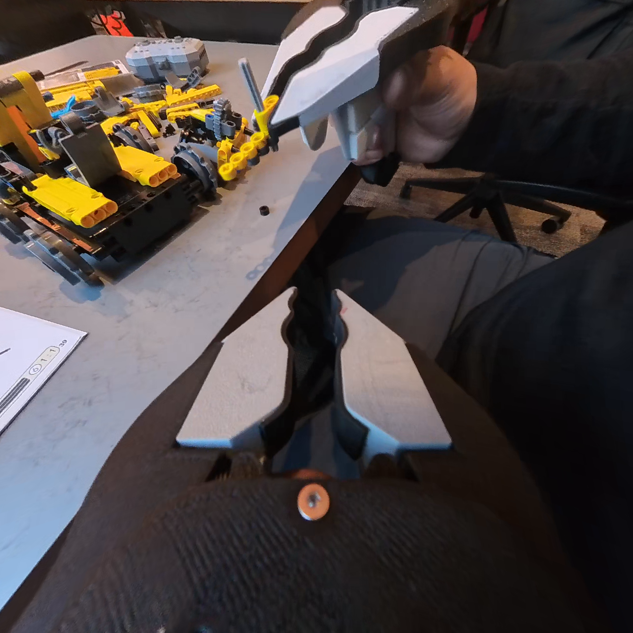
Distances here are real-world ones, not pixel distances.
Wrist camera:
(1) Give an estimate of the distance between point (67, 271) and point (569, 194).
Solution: 41.3 centimeters.
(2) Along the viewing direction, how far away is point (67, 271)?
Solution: 15.7 centimeters.
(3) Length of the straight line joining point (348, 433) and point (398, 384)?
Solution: 2.0 centimeters.
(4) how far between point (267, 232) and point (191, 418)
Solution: 15.6 centimeters.
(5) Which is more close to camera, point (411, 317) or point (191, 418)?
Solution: Point (191, 418).
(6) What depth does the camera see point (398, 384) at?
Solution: 7.9 centimeters.
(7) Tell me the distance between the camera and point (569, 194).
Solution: 25.5 centimeters.
